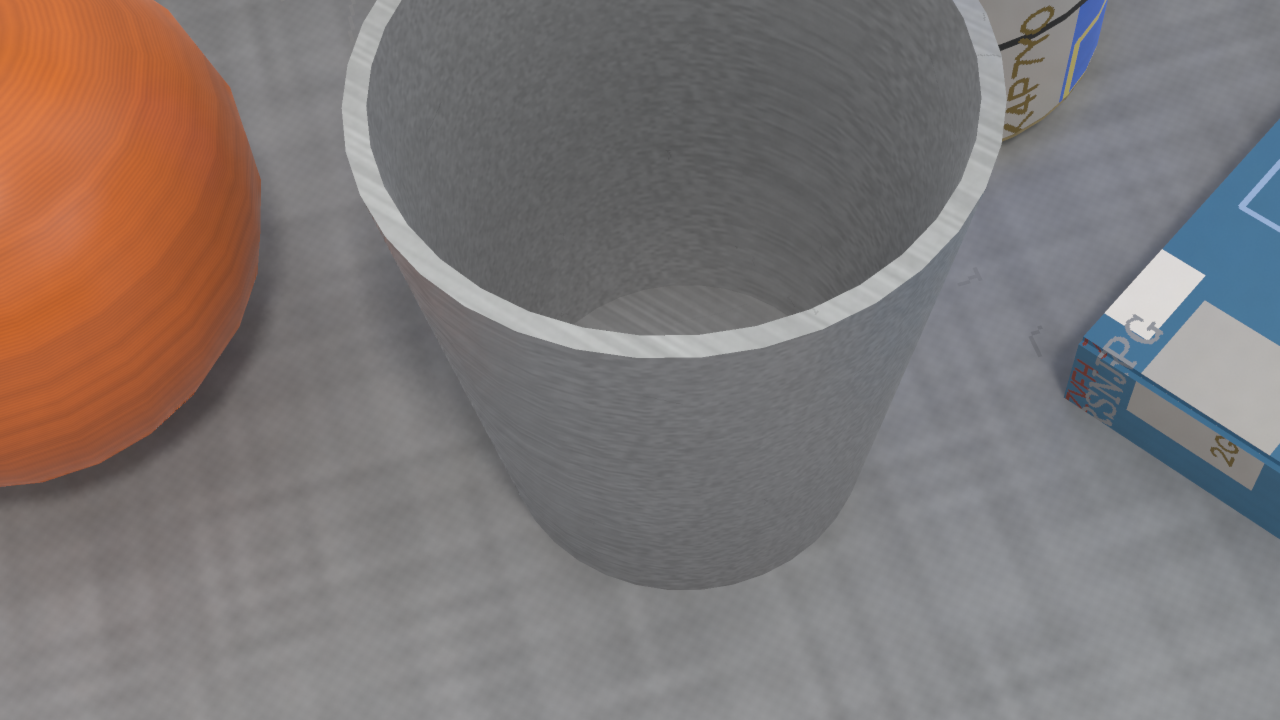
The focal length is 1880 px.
What's the straight distance from the surface at (802, 536) over to the cup at (676, 233)? (in m)

0.054 meters.

Is the surface at (802, 536) or is the surface at (365, 219) the farther one from the camera?

The surface at (365, 219).

From where this photo was taken, how far away is the surface at (411, 324)? (in m)

0.311 meters.

Where along the depth axis is the cup at (676, 233), counting from the camera? (in m)

0.299 meters.

